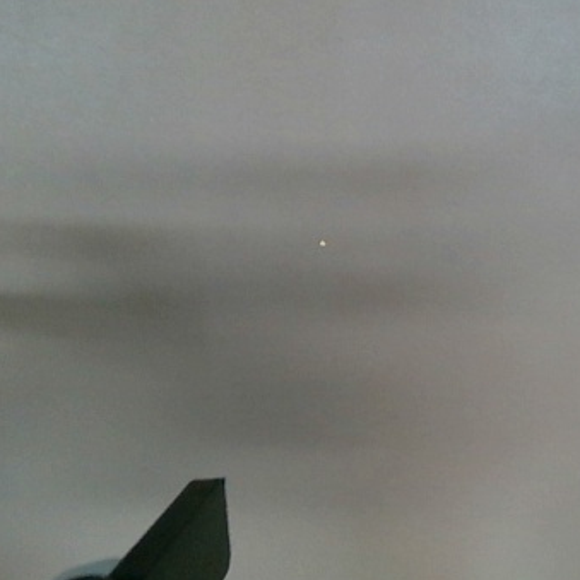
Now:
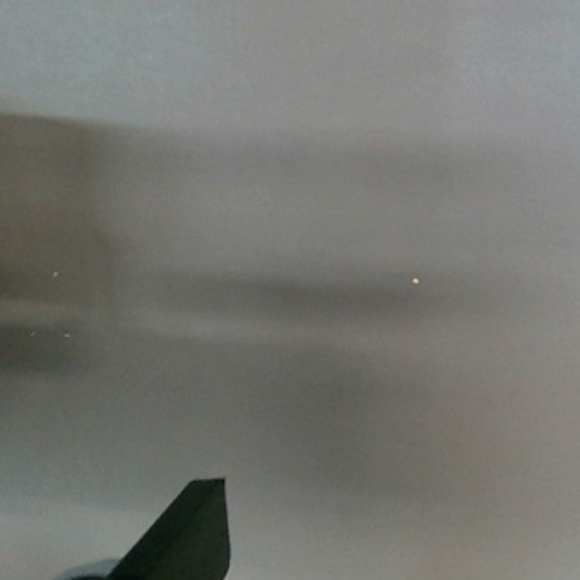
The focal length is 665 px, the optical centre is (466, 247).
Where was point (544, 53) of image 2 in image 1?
[427, 27]
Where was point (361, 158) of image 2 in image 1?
[265, 131]
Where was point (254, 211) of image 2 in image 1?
[165, 186]
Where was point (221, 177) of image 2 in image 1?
[132, 155]
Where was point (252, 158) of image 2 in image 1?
[160, 136]
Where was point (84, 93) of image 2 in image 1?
out of view
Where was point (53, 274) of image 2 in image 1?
out of view
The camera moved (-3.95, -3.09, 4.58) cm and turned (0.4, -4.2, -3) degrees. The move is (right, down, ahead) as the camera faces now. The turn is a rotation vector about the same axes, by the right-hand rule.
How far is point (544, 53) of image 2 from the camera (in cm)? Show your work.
Same point in image 1: (427, 27)
Lens distortion: small
Corrected for the turn = (427, 27) rotated by (-0.4, 4.2, 3) degrees = (487, 32)
Disparity in x = 487 - 544 = -57 px
Pixels from centre = 487 - 466 = 21 px
Depth = (focal length * move right - pixels from centre * move ahead) / disparity = (665 * (-3.95) - 21 * 4.58) / (-57) = (-2626.75 - 96.18) / (-57) = -2722.93 / (-57) = 47.8 cm
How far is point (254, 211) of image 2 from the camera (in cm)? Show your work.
Same point in image 1: (165, 186)
Lens distortion: small
Corrected for the turn = (165, 186) rotated by (-0.4, 4.2, 3) degrees = (225, 178)
Disparity in y = 178 - 211 = -33 px
Pixels from centre = 178 - 247 = -69 px
Depth = (focal length * move down - pixels from centre * move ahead) / disparity = (665 * (-3.09) - (-69) * 4.58) / (-33) = (-2054.85 - (-316.02)) / (-33) = -1738.83 / (-33) = 52.7 cm
